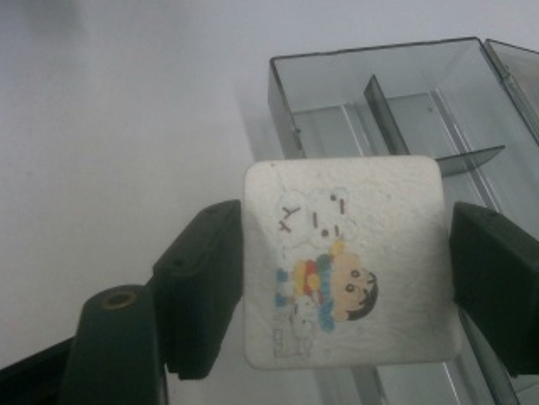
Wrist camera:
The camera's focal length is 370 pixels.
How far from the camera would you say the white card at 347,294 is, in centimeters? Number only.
8.8
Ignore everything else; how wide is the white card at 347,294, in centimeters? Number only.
5.0
